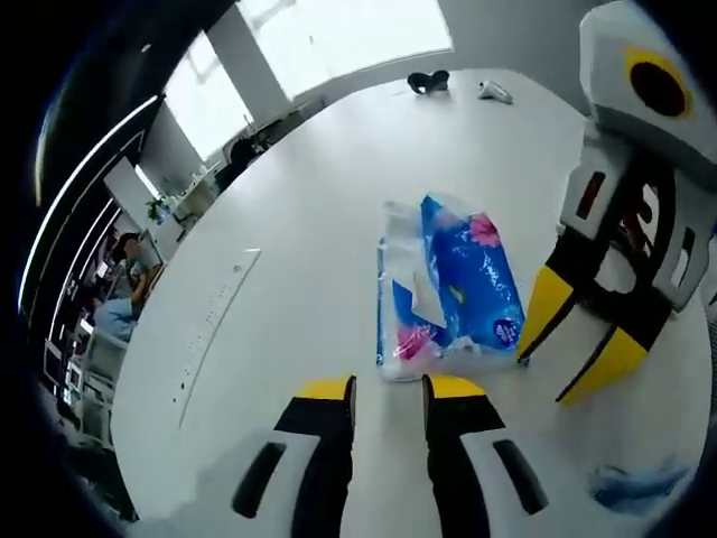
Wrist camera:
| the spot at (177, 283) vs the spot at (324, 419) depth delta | 0.347 m |
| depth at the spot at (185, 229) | 3.302 m |
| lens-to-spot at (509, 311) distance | 0.143 m |
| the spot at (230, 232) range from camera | 0.424 m |
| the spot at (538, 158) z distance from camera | 0.243 m |
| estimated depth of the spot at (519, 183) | 0.226 m |
